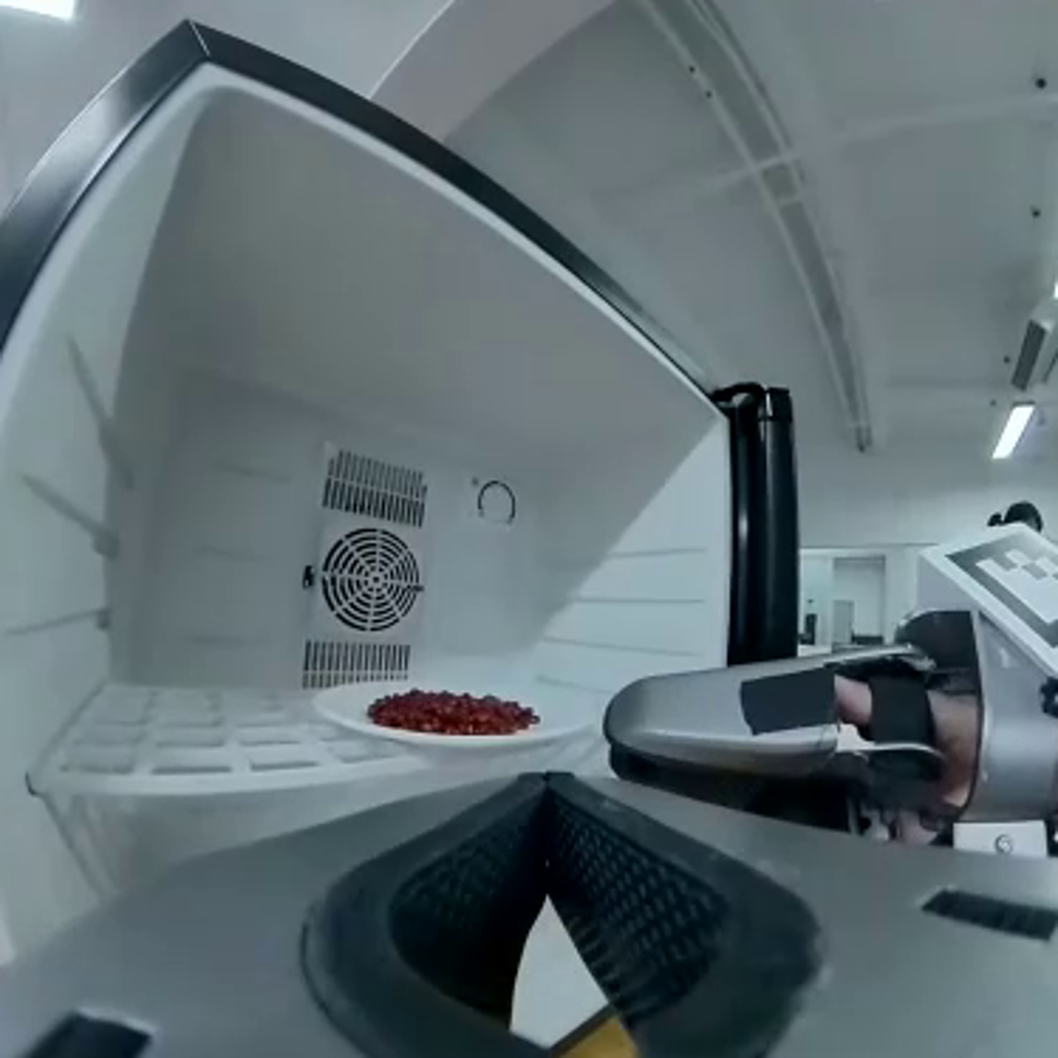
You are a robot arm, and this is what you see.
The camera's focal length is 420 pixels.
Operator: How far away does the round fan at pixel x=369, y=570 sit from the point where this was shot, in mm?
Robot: 322 mm
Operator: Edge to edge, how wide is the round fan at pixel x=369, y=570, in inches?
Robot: 3.1 in
